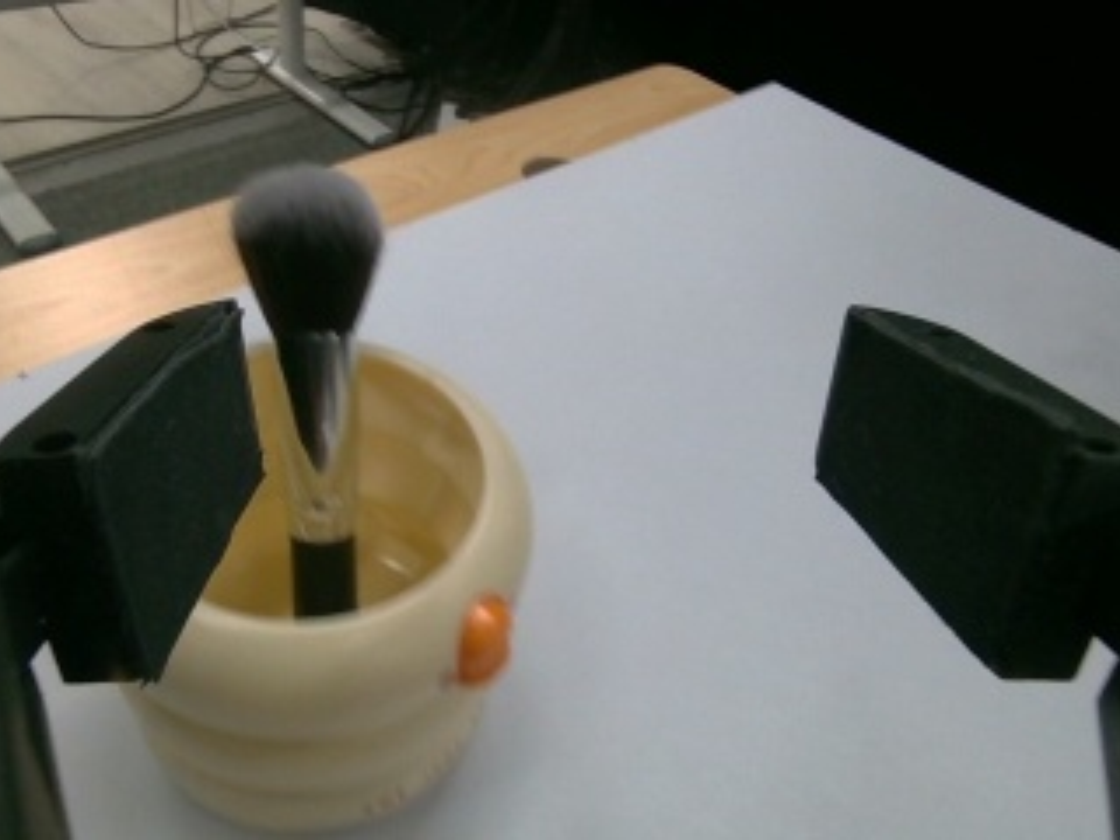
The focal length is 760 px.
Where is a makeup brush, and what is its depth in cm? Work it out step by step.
Location: (309, 232)
Endpoints: (296, 165), (356, 531)
Span in pixels = sqrt((356 - 296)**2 + (531 - 165)**2) = 371 px
Real span ~ 9.1 cm
Distance = focal length * real span / span in pixels = 760 * 9.1 / 371 = 18.6 cm
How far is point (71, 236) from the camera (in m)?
1.38
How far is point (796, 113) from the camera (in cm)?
59.3
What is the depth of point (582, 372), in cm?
35.7
